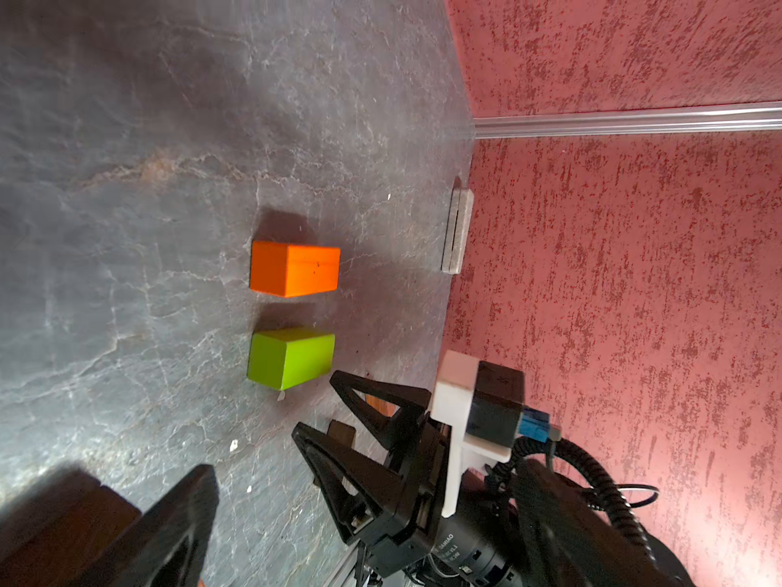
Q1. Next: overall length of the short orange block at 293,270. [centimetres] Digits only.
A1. 6.2

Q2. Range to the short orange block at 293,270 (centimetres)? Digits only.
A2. 20.0

